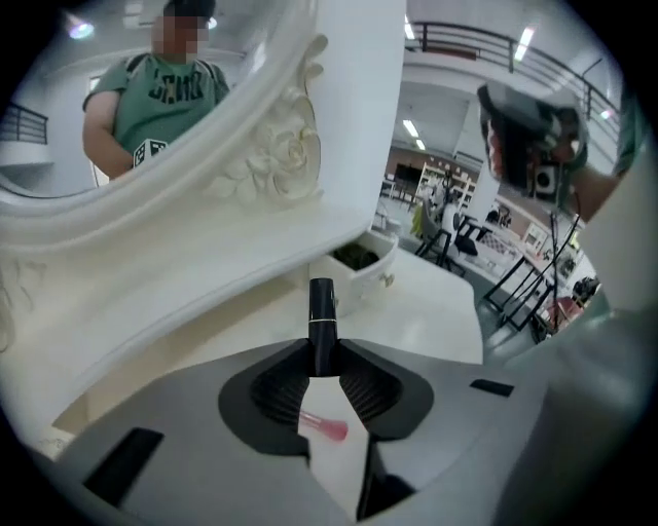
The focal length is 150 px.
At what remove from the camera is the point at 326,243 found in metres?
0.202

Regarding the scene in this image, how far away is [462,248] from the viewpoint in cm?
153.5

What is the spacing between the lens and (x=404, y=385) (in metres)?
0.050

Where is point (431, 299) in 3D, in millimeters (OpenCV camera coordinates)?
(204, 73, 270)

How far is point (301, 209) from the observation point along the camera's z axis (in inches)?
11.41

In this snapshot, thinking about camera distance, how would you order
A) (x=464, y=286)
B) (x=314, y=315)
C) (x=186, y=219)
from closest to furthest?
(x=314, y=315), (x=186, y=219), (x=464, y=286)

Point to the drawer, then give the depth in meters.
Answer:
(377,270), 0.208 meters

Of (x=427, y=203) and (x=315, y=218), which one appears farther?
(x=427, y=203)

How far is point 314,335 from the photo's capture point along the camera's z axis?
10.5 centimetres

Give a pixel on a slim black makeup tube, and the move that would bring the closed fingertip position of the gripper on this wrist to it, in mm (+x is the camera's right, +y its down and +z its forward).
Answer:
(321, 307), offset (-13, -20, 2)

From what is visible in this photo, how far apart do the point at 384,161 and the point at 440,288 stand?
0.647 metres

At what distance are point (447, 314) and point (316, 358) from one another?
0.905ft

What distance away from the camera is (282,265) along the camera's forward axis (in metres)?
0.157

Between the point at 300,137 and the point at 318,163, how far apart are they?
6.4cm

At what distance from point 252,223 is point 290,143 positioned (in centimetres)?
13.8

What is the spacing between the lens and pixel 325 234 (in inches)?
8.65

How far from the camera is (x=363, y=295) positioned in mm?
224

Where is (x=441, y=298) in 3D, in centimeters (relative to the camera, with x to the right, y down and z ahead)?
(23.4, 7.4, 27.5)

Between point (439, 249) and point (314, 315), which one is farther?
point (439, 249)
